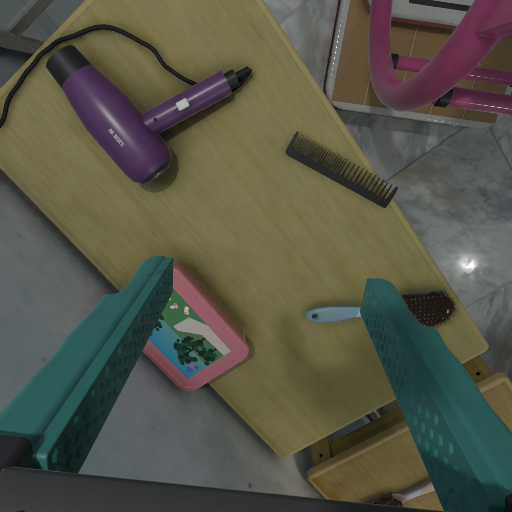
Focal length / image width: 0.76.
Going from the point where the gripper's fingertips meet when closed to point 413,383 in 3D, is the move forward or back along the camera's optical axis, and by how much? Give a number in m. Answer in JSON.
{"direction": "back", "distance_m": 0.058}

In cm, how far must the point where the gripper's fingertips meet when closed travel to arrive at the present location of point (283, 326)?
52.2

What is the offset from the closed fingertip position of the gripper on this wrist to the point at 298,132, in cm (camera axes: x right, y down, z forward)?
(5.5, -18.8, 39.1)

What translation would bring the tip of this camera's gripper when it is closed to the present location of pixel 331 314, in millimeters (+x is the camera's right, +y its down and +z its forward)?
(120, 84, 482)

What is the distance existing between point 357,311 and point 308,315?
0.264 feet

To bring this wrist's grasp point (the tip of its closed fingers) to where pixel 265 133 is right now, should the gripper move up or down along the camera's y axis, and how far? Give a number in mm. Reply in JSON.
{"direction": "up", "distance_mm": 188}

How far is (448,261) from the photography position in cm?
143.7

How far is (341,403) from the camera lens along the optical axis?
2.401 feet

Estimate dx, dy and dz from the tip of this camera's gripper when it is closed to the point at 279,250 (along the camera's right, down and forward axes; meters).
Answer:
(0.032, -0.021, 0.459)

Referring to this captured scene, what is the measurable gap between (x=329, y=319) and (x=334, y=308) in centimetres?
2.1

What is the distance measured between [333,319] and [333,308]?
20 mm

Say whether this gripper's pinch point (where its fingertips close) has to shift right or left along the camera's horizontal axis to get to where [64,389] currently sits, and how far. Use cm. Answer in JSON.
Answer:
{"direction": "left", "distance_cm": 4.7}

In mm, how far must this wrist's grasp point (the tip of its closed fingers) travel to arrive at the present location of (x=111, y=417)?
442

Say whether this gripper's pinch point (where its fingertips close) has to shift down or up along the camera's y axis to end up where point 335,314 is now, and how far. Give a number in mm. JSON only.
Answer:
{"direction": "down", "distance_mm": 84}

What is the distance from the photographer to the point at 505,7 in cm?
37.4

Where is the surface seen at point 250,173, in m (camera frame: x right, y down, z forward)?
(-0.008, -0.123, 0.585)

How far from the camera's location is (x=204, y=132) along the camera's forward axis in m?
0.566

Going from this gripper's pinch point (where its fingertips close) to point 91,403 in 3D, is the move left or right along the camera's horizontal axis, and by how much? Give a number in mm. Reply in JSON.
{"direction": "left", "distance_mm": 43}

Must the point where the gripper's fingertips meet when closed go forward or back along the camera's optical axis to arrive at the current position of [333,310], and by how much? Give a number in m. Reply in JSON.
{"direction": "forward", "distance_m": 0.480}

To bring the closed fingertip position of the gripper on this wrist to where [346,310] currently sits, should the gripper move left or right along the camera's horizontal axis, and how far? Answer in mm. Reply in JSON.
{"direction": "right", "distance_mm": 144}
